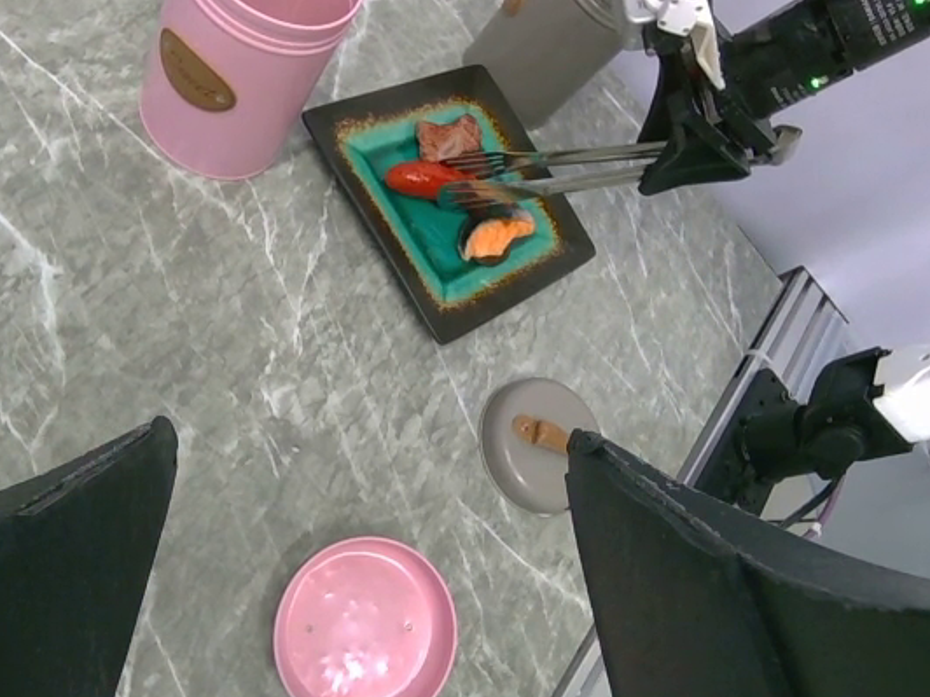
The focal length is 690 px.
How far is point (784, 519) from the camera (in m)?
0.654
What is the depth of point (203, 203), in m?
0.479
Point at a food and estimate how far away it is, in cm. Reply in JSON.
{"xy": [425, 179], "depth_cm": 54.2}
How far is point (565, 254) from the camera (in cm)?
60.7
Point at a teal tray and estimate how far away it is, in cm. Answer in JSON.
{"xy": [383, 222], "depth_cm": 52.5}
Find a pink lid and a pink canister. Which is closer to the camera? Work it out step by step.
Pink lid: pixel (366, 638), depth: about 42.6 cm
Pink canister: pixel (250, 60), depth: about 38.2 cm
Compare the depths: 38.2 < 42.6
Answer: pink canister
